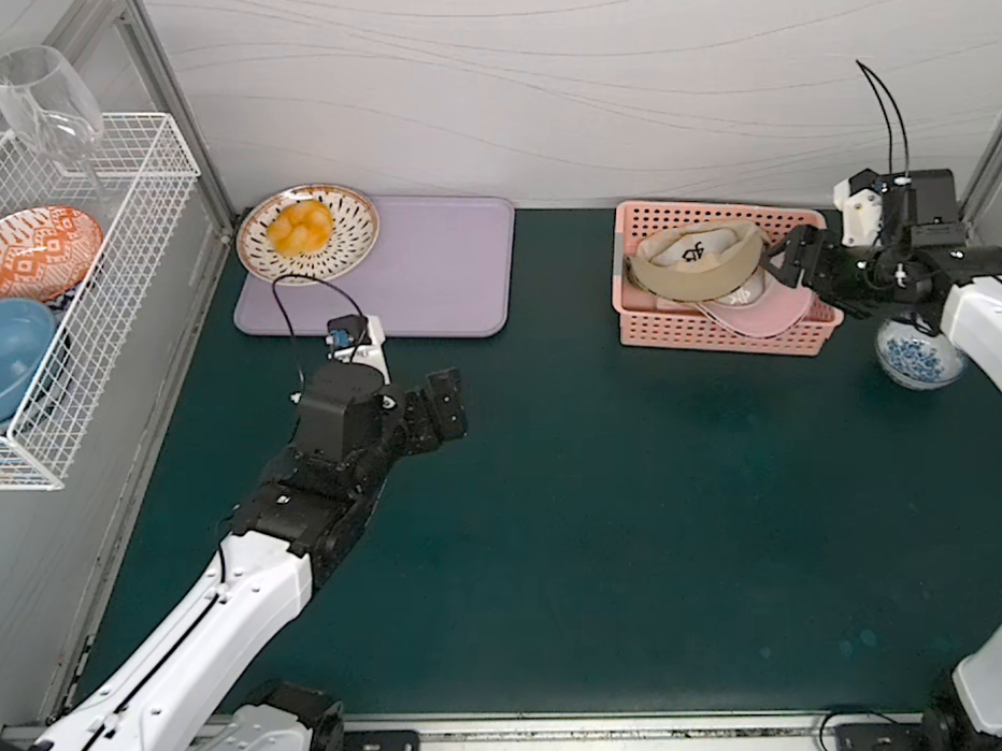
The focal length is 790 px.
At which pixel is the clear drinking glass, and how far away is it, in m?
(65, 117), 0.699 m
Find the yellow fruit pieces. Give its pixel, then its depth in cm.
(305, 227), 116.0 cm
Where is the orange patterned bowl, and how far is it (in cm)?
(43, 251), 72.9 cm
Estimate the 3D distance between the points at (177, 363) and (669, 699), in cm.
79.4
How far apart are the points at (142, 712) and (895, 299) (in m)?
0.63
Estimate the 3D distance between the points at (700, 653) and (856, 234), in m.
0.47
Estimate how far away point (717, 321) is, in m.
0.95
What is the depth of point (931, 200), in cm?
70.8
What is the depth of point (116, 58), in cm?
99.4
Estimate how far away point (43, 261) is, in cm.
72.6
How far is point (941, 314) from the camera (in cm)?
64.6
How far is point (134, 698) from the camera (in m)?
0.45
